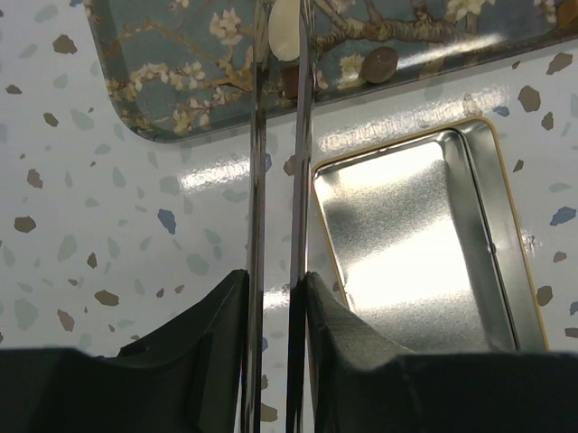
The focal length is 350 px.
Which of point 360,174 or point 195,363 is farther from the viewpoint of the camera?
point 360,174

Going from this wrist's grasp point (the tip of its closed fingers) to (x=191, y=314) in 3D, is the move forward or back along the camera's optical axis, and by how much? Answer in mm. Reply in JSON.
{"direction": "back", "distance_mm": 53}

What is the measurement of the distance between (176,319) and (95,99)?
0.252 metres

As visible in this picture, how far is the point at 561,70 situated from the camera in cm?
24.6

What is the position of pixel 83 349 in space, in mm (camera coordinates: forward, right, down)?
(295, -179, 110)

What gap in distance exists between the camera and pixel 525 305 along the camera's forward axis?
0.263m

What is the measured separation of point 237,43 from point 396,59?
0.114 m

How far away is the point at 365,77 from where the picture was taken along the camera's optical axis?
24.1 cm

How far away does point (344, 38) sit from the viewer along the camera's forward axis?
25.0 centimetres

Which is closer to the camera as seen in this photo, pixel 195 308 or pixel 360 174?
pixel 195 308

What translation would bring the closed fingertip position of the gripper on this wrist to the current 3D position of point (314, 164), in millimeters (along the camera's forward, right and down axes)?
(116, 23, -65)

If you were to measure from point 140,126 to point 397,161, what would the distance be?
0.628 ft

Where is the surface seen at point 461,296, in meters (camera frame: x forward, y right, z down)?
(0.264, 0.125, 0.058)

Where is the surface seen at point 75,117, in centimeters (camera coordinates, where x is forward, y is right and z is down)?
(27.7, -17.4, -8.1)

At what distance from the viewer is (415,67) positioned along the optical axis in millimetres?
249

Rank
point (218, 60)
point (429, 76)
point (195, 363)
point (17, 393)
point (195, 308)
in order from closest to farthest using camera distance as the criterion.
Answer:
point (17, 393) → point (195, 363) → point (195, 308) → point (429, 76) → point (218, 60)

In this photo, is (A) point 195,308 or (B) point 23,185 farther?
(B) point 23,185

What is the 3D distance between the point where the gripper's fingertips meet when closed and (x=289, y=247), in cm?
12.5

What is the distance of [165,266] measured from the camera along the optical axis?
0.282 meters

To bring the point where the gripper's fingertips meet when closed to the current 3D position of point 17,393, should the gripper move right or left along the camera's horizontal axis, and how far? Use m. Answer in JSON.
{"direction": "left", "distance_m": 0.017}

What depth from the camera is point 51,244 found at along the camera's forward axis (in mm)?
288

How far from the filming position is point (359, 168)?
261mm

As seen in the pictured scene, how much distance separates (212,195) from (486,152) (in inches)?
8.13

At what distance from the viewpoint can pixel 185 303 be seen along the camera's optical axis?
0.284 meters

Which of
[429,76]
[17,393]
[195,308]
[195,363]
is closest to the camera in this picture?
[17,393]
